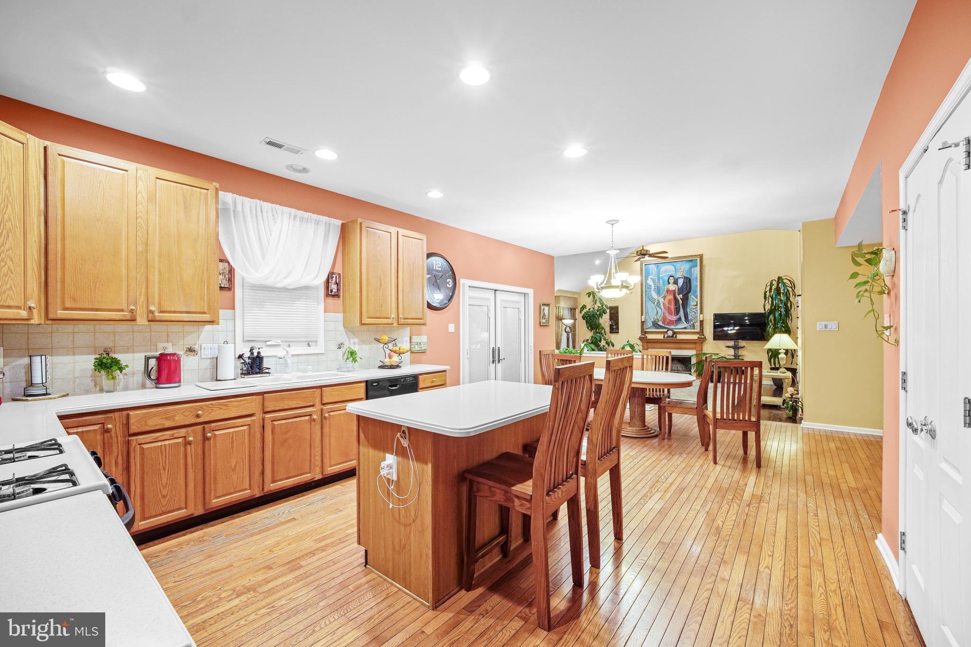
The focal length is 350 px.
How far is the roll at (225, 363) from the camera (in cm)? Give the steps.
Edge pixels: (225, 341), (225, 380)
Actual size ≈ 31.9 cm
Size in the image = 380 − 341 = 39 px
Distance from the camera = focal length × actual size / size in the image = 350 × 31.9 / 39 = 286.3 cm
